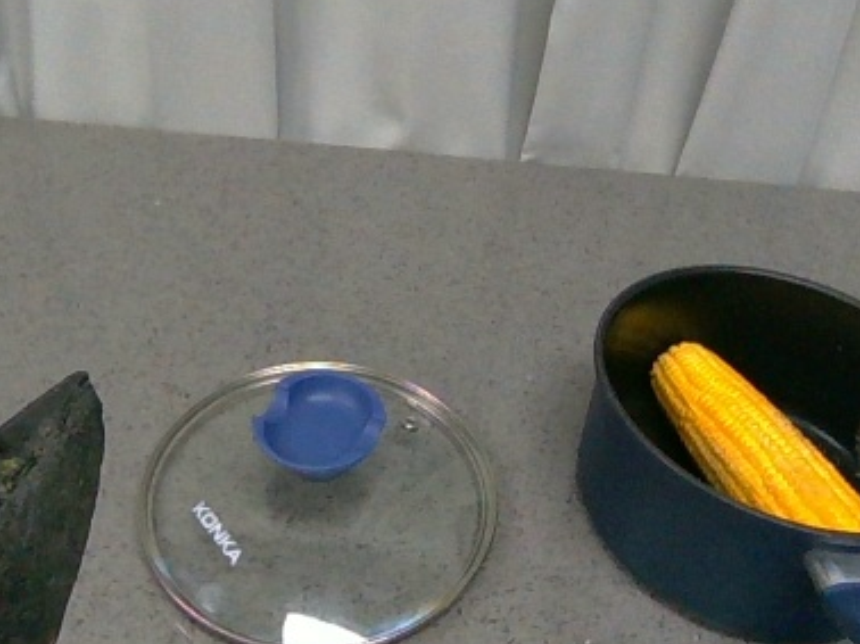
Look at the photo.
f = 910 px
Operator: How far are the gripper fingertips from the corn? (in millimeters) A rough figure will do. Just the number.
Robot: 344
